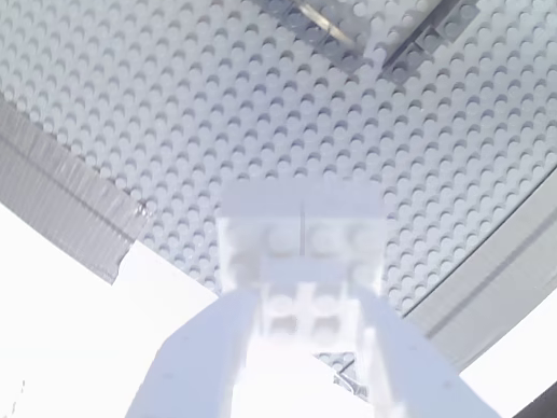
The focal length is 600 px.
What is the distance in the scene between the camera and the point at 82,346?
289 millimetres

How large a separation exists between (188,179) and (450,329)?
0.447ft

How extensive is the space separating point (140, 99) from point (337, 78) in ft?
0.252

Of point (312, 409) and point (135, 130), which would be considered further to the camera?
point (312, 409)

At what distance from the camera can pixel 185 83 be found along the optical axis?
0.717ft

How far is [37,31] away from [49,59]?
1.4 cm

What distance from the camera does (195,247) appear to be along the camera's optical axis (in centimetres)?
25.2

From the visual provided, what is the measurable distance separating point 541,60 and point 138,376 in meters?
0.247

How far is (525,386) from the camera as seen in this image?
10.78 inches

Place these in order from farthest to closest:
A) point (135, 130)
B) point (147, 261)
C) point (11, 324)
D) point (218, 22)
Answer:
point (11, 324) > point (147, 261) > point (135, 130) > point (218, 22)

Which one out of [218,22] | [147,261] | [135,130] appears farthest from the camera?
[147,261]

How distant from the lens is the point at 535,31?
0.192 metres

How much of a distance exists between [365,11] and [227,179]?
0.086 meters

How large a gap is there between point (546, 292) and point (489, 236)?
46 millimetres

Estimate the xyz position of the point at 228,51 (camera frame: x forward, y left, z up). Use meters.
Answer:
(0.211, 0.018, 0.058)

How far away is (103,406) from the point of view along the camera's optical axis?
310mm

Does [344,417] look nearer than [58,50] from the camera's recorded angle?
No

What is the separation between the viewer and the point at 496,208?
0.228m

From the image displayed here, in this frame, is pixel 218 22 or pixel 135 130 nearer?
pixel 218 22

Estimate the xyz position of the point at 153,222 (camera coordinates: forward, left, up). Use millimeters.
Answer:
(249, 53, -6)

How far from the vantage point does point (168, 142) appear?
231 millimetres

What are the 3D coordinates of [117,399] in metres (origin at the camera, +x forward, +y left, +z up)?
(0.305, 0.091, -0.108)

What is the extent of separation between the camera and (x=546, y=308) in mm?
250
